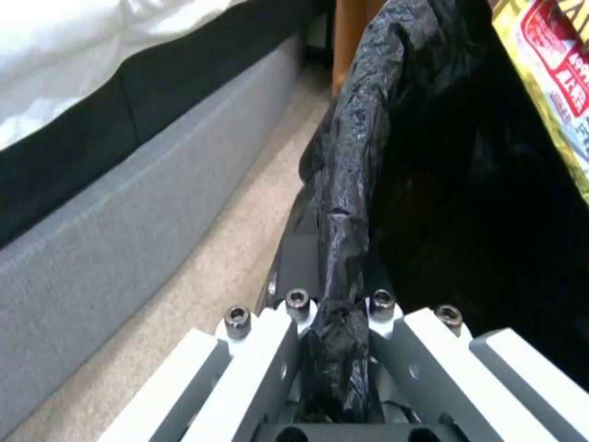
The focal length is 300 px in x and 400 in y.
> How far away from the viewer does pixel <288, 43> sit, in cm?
88.8
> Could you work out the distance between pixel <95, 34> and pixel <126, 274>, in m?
0.265
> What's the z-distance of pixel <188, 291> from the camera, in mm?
538
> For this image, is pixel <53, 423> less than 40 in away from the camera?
Yes.
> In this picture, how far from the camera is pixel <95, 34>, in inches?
12.7
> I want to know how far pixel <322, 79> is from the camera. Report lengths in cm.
114.8
